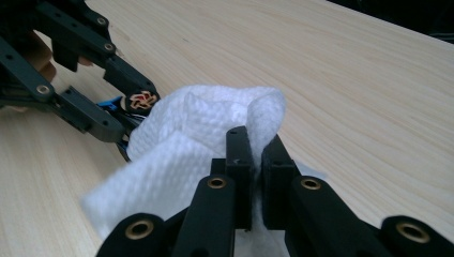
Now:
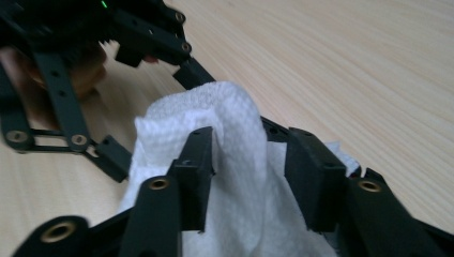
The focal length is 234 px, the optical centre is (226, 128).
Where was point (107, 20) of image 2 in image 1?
moved
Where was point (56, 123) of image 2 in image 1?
moved
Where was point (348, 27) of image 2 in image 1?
[291, 57]
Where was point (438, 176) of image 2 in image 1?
[367, 191]
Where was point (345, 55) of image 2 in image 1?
[288, 83]
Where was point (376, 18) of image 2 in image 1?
[315, 48]
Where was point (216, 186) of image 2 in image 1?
hidden
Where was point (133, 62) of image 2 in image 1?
moved
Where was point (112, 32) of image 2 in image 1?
moved
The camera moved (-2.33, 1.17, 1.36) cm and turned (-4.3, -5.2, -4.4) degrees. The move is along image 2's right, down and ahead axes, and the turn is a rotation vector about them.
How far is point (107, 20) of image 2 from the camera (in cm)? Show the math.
In image 1: it moved, so can't triangulate
Depth ≈ 13.7 cm
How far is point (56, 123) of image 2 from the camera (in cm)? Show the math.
In image 1: it moved, so can't triangulate
Depth ≈ 13.3 cm
